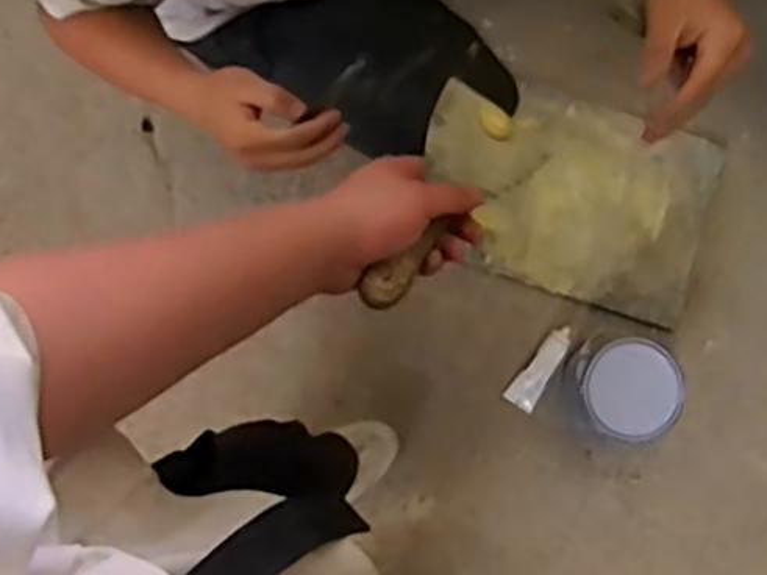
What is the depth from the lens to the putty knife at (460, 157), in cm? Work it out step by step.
Edges: (471, 85), (371, 308)
Actual size across the view ~ 17.4 cm
Size in pixels = sqrt((471 - 371)**2 + (308 - 85)**2) = 244 px
Focal length ~ 920 px
Distance = focal length * actual size / size in pixels = 920 * 17.4 / 244 = 65.6 cm
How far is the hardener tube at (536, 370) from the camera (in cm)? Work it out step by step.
Edges: (566, 326), (515, 407)
Actual size across the view ~ 15.7 cm
Size in pixels = sqrt((566 - 515)**2 + (407 - 326)**2) = 96 px
Distance = focal length * actual size / size in pixels = 920 * 15.7 / 96 = 150.5 cm
